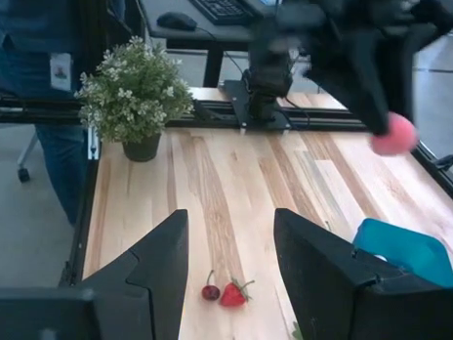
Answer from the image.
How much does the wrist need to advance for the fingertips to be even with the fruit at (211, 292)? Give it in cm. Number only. 24.6
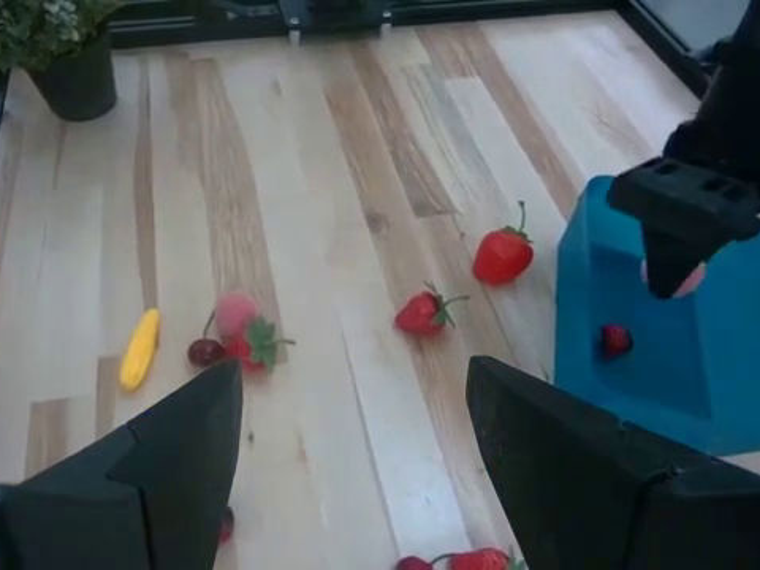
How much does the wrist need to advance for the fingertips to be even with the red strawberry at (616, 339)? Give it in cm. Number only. 23.4
